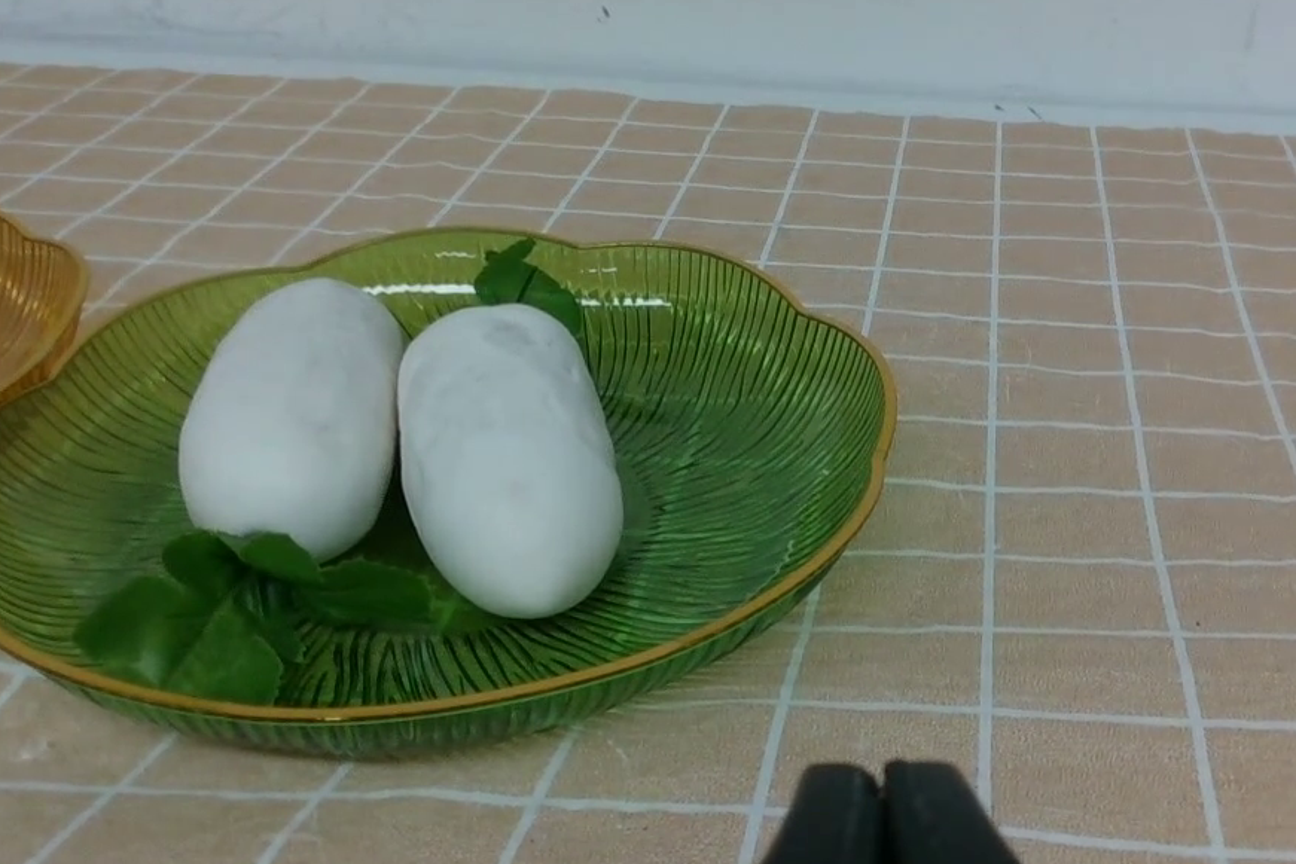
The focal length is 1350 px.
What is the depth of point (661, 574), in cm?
37.0
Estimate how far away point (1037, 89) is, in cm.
69.4
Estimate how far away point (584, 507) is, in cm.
33.3
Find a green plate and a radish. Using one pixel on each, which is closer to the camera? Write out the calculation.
Green plate: at (744, 384), depth ≈ 42.8 cm
Radish: at (506, 451), depth ≈ 32.9 cm
Compare the depths: 32.9 < 42.8
Closer to the camera: radish
